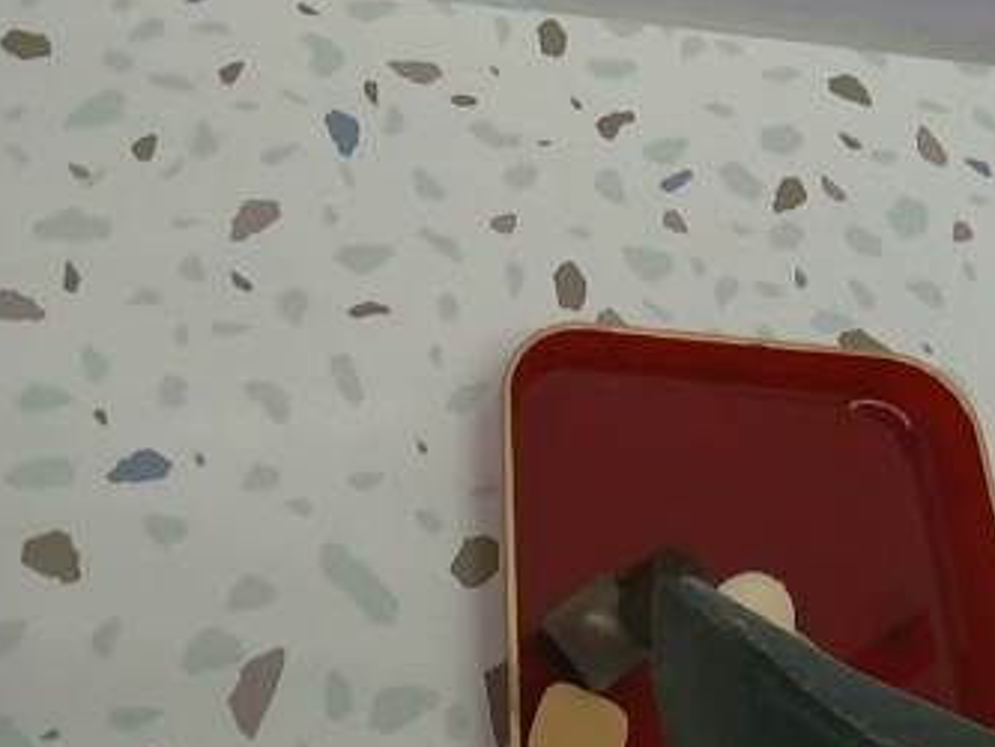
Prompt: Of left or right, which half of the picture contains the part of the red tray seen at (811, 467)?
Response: Right.

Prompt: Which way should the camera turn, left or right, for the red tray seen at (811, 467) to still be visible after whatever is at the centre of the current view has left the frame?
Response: Right.

